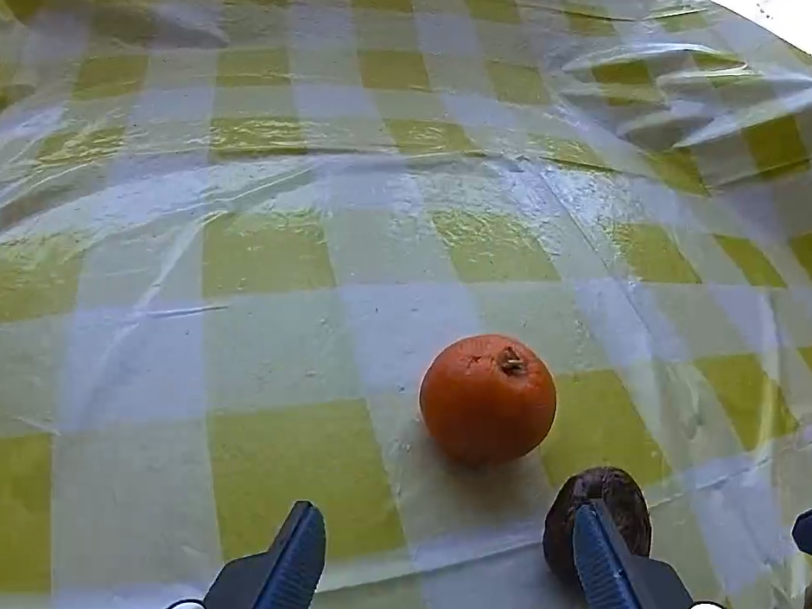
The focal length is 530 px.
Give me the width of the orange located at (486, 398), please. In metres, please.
about 0.044 metres
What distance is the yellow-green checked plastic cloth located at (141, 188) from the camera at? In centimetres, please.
about 22.5 centimetres
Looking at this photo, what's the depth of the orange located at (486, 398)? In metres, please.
about 0.162 metres
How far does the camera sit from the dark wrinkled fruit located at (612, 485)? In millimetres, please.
about 160 millimetres
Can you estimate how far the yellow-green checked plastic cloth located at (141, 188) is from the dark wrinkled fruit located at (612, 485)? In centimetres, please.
about 25.4 centimetres
